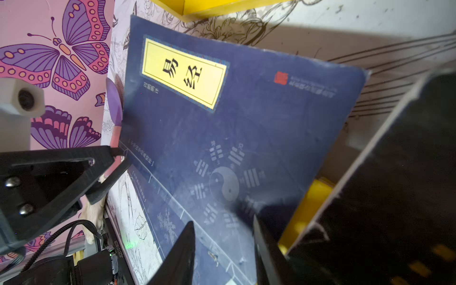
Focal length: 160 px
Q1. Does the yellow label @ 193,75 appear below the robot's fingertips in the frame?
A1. no

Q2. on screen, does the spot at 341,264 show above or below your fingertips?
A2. below

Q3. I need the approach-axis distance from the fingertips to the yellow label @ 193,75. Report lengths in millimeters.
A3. 73

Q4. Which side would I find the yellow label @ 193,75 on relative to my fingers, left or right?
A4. left

